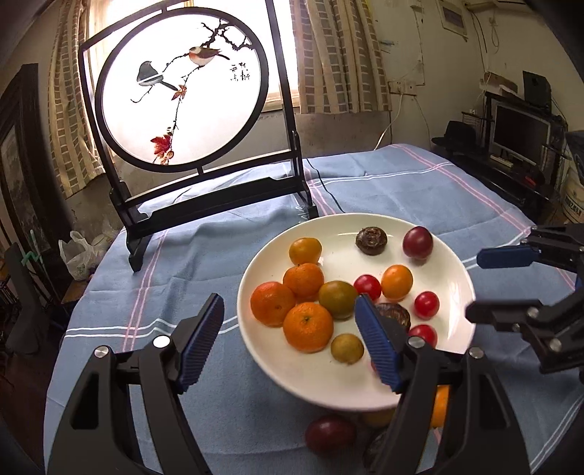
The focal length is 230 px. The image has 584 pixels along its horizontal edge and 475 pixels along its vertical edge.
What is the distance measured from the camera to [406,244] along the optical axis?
9.58 inches

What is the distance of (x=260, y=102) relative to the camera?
322 millimetres

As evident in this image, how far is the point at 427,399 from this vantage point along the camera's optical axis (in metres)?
0.04

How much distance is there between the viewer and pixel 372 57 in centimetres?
67.6

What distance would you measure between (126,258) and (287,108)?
1.358 feet

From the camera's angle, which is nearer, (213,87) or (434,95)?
(213,87)

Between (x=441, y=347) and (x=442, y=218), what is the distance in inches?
10.00

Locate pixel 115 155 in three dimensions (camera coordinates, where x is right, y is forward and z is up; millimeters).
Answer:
(-912, 857, 444)

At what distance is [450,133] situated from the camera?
2.891 feet

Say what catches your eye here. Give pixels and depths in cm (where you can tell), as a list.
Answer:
- white plate (452, 263): 21.3 cm
- dark red plum (418, 243): 23.1 cm
- dark brown fruit (396, 315)
- cable (327, 190)
- black stand (183, 94): 27.4 cm

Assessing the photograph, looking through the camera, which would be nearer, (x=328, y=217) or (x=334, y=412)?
(x=334, y=412)

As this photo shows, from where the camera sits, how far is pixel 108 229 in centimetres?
93.1

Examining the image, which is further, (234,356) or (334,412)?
(234,356)

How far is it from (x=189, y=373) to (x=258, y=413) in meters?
0.13

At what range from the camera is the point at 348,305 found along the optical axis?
201 mm

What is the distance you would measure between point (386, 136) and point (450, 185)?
0.76 m

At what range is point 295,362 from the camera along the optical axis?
18.1cm

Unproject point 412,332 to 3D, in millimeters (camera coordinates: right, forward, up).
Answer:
(106, 161, -79)
